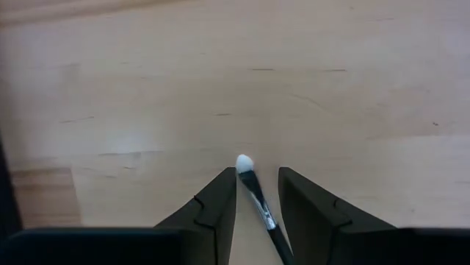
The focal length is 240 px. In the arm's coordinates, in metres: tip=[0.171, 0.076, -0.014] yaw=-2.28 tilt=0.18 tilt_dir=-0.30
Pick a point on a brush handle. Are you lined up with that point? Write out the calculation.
Brush handle: at (280, 241)
Where the gripper would land: (258, 171)
Error right in the image ≈ 0.012 m
Error up in the image ≈ -0.036 m
Image right, in the arm's axes = (cos(yaw), sin(yaw)) = (cos(-2.28), sin(-2.28)) = (-0.651, -0.759)
Image up, in the arm's axes = (-sin(yaw), cos(yaw)) = (0.759, -0.651)
Move = error right * image right + error up * image up = 0.012 * (-0.651, -0.759) + (-0.036) * (0.759, -0.651) = (-0.035, 0.014) m
Goal = tip + move = (0.171, 0.076) + (-0.035, 0.014) = (0.136, 0.090) m
Distance to move = sqrt((-0.035)^2 + 0.014^2) = 0.038 m
Lined up (within 0.02 m)? 0.038 >= 0.02, so no
